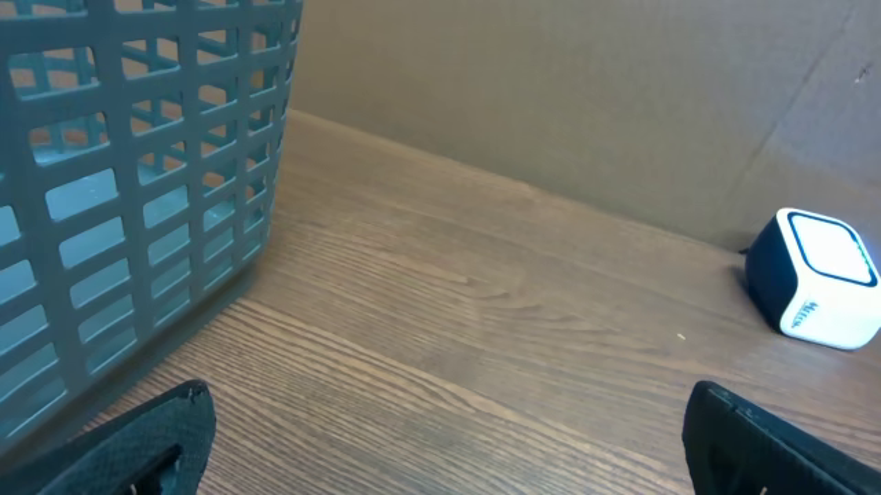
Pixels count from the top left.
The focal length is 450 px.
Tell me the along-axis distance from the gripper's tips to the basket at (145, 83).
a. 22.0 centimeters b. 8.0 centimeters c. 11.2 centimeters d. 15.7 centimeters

c.

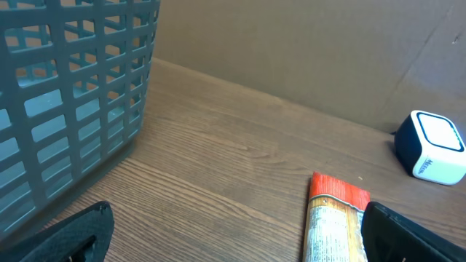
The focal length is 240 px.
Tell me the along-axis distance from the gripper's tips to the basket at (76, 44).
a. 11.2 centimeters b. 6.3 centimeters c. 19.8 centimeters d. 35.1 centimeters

a.

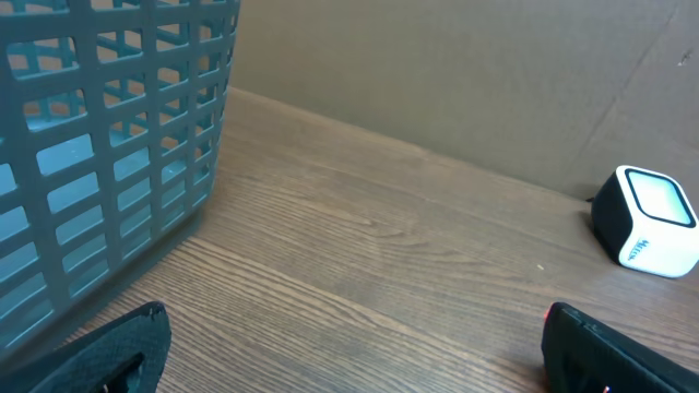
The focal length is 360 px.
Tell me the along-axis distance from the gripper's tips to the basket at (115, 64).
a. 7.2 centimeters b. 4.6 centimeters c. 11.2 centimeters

c.

